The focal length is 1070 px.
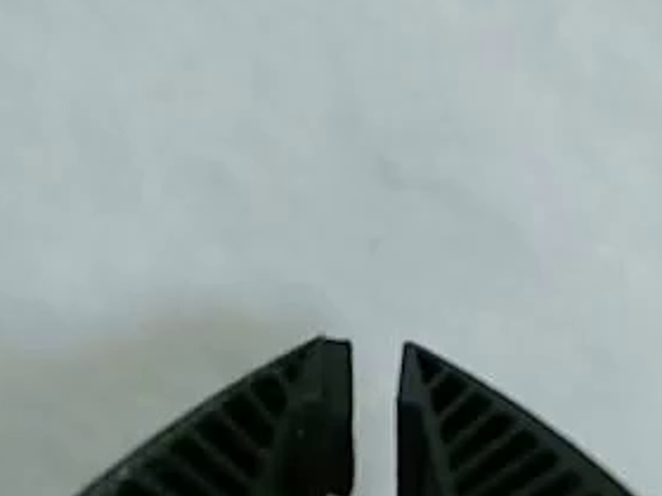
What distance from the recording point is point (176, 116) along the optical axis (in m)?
0.148

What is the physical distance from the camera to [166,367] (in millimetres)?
144

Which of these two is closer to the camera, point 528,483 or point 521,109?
point 528,483

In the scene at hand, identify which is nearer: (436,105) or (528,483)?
(528,483)

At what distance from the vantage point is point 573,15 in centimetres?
14.3

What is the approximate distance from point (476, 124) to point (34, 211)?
6.2cm

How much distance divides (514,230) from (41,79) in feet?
0.226

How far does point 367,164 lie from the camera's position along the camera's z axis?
14.4cm

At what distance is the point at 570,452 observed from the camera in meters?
0.105

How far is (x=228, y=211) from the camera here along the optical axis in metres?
0.146

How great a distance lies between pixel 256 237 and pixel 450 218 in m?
0.026

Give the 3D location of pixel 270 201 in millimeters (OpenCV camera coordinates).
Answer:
(-8, -6, 145)

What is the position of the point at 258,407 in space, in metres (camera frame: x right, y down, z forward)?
(-0.008, 0.017, 0.116)

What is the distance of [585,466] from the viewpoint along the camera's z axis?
0.337 feet

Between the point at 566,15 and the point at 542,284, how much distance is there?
37mm

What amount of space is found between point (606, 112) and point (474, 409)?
4.8 centimetres

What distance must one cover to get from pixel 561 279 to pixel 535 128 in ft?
0.068

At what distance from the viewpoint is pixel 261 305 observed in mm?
144

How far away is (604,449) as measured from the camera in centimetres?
13.6

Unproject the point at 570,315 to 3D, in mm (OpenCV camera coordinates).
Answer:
(31, 9, 138)
